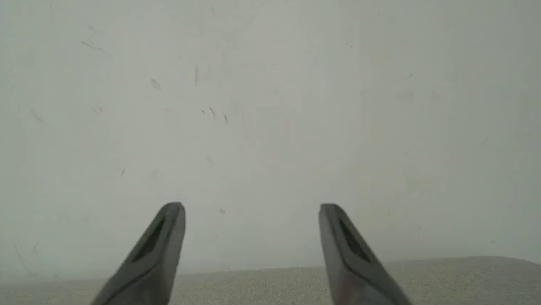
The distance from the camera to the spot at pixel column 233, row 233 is 0.59 m.
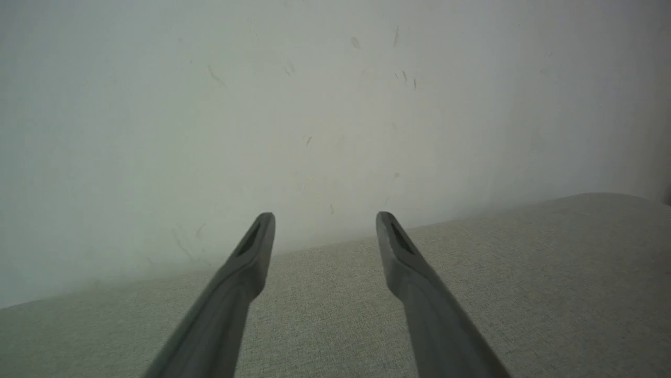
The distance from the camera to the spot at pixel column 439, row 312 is 0.06 m.
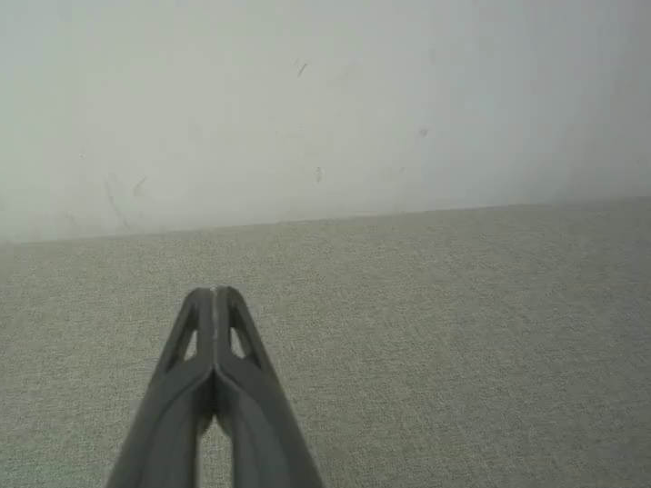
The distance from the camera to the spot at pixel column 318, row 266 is 0.38 m.
